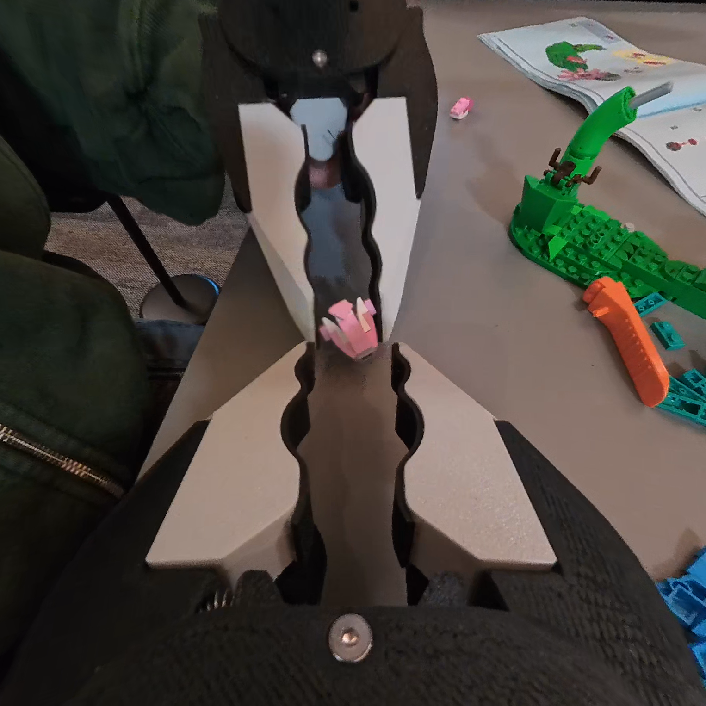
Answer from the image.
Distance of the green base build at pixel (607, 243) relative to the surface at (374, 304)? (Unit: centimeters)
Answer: 15.0
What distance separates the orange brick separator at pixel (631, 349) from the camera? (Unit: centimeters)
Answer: 18.2
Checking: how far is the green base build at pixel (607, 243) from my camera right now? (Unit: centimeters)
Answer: 22.0
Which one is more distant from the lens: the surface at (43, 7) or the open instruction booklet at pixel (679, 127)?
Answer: open instruction booklet at pixel (679, 127)
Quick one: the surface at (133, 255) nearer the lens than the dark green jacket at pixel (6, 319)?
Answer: No.
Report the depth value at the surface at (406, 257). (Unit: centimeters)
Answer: 17.4
